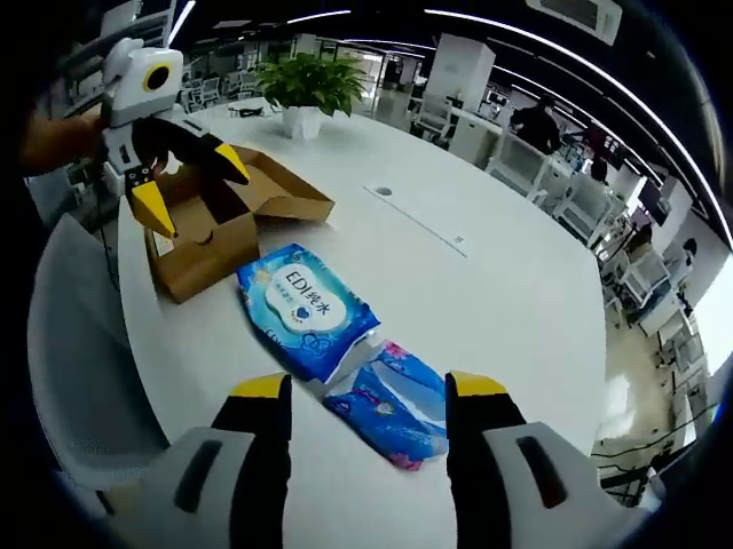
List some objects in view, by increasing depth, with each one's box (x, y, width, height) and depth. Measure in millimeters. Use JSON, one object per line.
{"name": "blue wet wipes pack", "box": [323, 342, 125, 128], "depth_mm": 207}
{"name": "blue wet wipes pack", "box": [237, 244, 142, 138], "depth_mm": 281}
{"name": "white desk", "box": [119, 106, 486, 443], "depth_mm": 384}
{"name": "brown cardboard box", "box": [145, 146, 188, 157], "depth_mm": 397}
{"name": "green potted plant", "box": [258, 53, 105, 87], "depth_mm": 586}
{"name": "white office chair", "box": [486, 129, 63, 76], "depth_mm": 1548}
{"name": "white office chair", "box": [415, 94, 37, 46], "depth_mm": 2735}
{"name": "white office chair", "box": [237, 72, 21, 29], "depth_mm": 4145}

